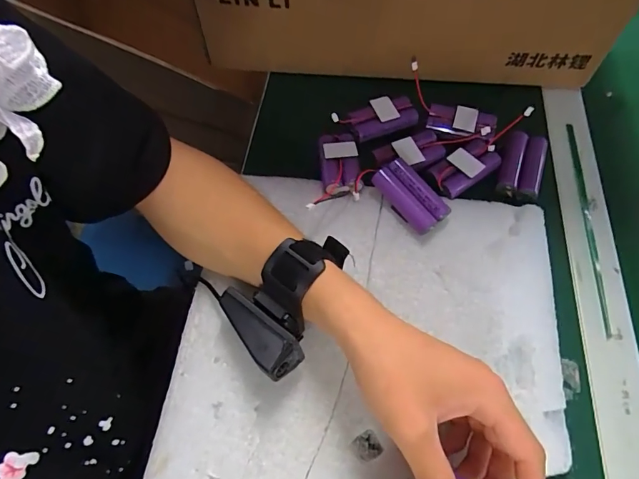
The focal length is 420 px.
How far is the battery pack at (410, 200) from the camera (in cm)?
36.2
